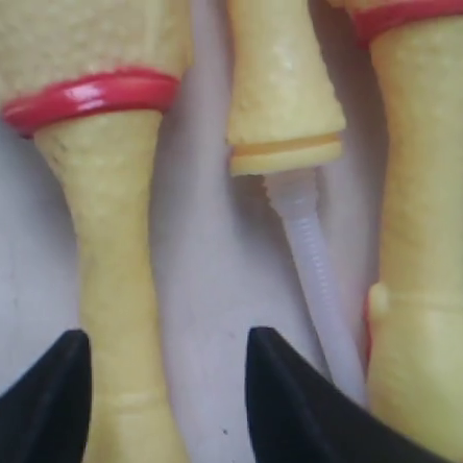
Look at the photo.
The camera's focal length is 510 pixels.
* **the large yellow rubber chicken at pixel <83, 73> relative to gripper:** 2.1 cm left, 6.3 cm up, 3.8 cm forward
